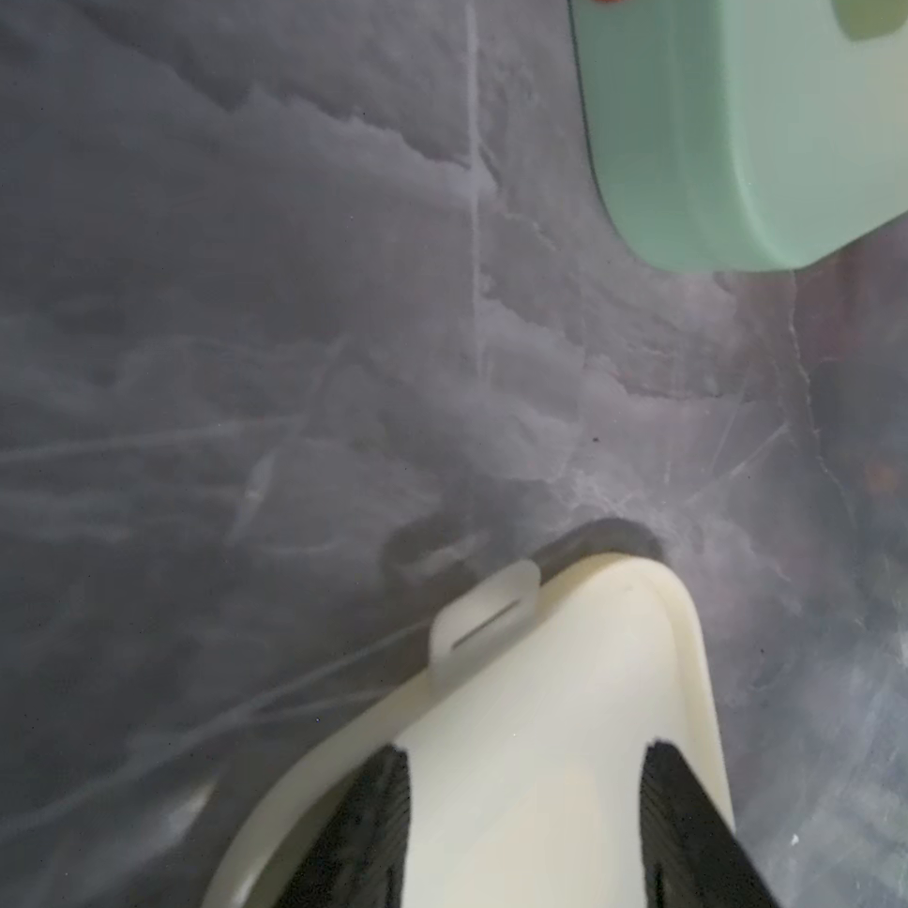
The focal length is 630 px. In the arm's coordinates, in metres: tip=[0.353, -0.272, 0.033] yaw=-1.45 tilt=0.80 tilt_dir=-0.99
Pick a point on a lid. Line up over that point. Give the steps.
Lid: at (580, 662)
Where the gripper would land: (471, 723)
Error right in the picture ~ 0.026 m
Error up in the picture ~ 0.001 m
Picture right, in the arm's axes = (cos(yaw), sin(yaw)) = (cos(-1.45), sin(-1.45)) = (0.121, -0.993)
Picture up, in the arm's axes = (-sin(yaw), cos(yaw)) = (0.993, 0.121)
Move = error right * picture right + error up * picture up = 0.026 * (0.121, -0.993) + 0.001 * (0.993, 0.121) = (0.004, -0.026) m
New position = tip + move = (0.353, -0.272) + (0.004, -0.026) = (0.357, -0.298) m
Distance to move = sqrt(0.004**2 + (-0.026)**2) = 0.026 m
Already lined up (within 0.02 m)? 0.026 >= 0.02, so no
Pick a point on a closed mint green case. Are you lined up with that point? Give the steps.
Closed mint green case: at (764, 67)
Where the gripper would land: (471, 723)
Error right in the picture ~ 0.035 m
Error up in the picture ~ 0.098 m
Picture right, in the arm's axes = (cos(yaw), sin(yaw)) = (cos(-1.45), sin(-1.45)) = (0.121, -0.993)
Picture up, in the arm's axes = (-sin(yaw), cos(yaw)) = (0.993, 0.121)
Move = error right * picture right + error up * picture up = 0.035 * (0.121, -0.993) + 0.098 * (0.993, 0.121) = (0.102, -0.023) m
New position = tip + move = (0.353, -0.272) + (0.102, -0.023) = (0.455, -0.295) m
Distance to move = sqrt(0.102**2 + (-0.023)**2) = 0.105 m
Lined up (within 0.02 m)? 0.105 >= 0.02, so no
